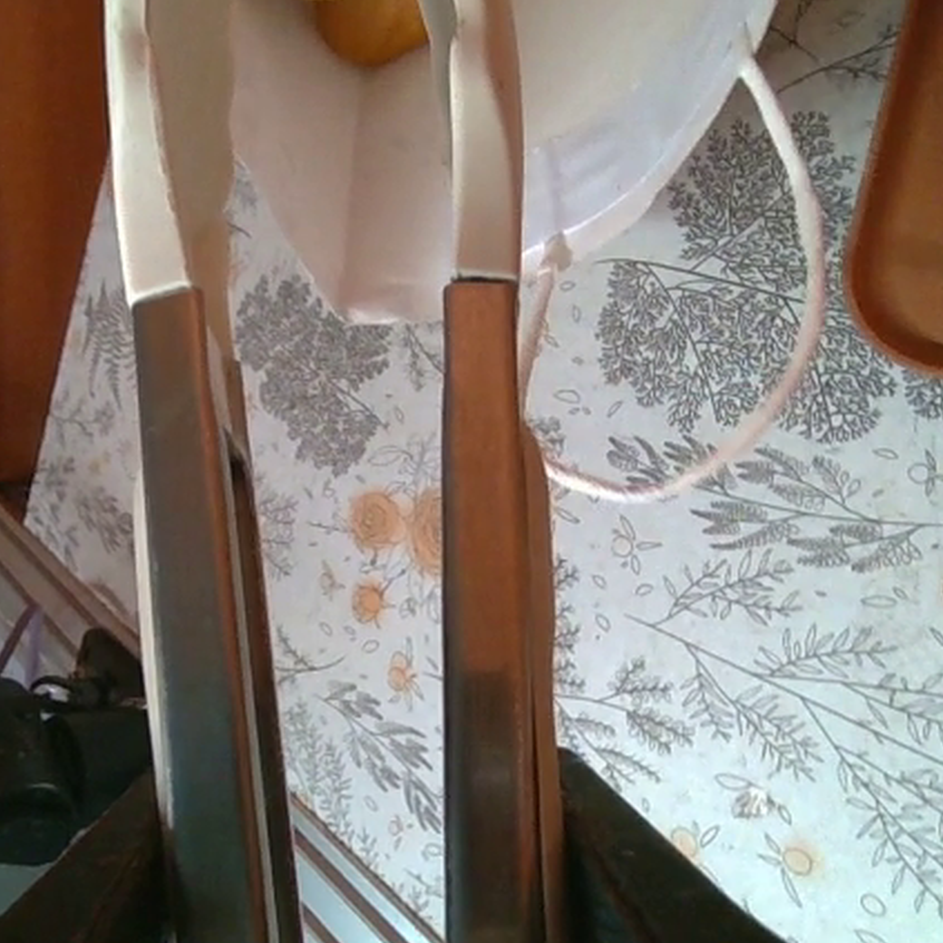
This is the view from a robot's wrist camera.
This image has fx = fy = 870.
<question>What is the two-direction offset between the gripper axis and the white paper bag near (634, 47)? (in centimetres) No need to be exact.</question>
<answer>right: 8 centimetres and up: 8 centimetres</answer>
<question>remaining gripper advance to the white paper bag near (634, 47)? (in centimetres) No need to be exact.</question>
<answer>~22 centimetres</answer>
